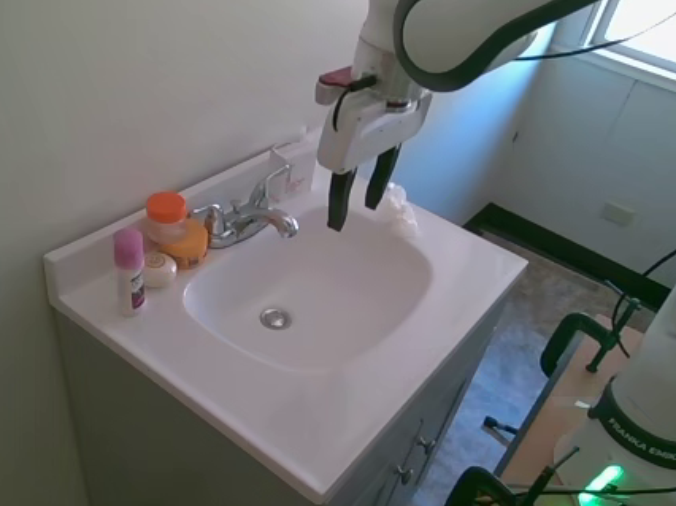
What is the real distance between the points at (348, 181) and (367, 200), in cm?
12.2
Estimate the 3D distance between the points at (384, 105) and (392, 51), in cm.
6.1
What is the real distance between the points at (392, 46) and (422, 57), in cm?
11.4
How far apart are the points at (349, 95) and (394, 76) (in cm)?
5.7
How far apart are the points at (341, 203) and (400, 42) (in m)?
0.231
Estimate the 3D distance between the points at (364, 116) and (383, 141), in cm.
7.8
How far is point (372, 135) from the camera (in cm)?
71.5
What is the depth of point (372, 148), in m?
0.732
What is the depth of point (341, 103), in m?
0.655
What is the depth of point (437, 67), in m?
0.556
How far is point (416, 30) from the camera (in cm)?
54.9
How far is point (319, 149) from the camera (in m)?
0.698
